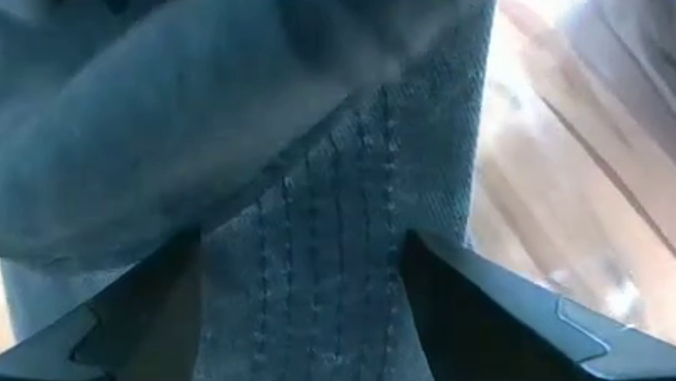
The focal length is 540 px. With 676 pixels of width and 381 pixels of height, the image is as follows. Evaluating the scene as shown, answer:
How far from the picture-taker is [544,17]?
0.800 feet

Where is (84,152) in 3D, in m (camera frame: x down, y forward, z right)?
(-0.007, 0.094, -0.047)

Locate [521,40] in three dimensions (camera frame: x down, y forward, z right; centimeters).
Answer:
(-6.4, 24.1, 7.8)

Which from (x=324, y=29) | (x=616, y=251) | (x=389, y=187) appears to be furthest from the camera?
(x=616, y=251)

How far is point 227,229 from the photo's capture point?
10.4 cm

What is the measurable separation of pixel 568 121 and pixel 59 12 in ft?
0.629

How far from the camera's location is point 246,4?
8.5 centimetres

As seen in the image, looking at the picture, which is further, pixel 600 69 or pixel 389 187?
pixel 600 69

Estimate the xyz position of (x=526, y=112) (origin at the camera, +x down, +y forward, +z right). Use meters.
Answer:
(-0.032, 0.229, 0.075)

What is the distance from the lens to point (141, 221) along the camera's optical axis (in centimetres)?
10.4

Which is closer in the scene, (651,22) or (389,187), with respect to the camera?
(389,187)

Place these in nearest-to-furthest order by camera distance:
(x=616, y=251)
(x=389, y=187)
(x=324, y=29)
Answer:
(x=324, y=29) < (x=389, y=187) < (x=616, y=251)

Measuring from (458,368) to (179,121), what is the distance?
0.061 metres

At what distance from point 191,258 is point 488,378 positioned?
0.049 meters

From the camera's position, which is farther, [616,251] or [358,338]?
[616,251]

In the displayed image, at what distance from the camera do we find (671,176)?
0.702 ft

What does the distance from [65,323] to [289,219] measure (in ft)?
0.158

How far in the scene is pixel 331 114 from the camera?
0.097 metres

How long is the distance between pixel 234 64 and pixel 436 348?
0.059m

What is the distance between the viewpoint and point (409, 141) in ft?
0.334

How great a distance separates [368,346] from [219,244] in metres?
0.038

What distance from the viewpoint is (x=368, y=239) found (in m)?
0.107

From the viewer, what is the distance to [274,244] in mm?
105
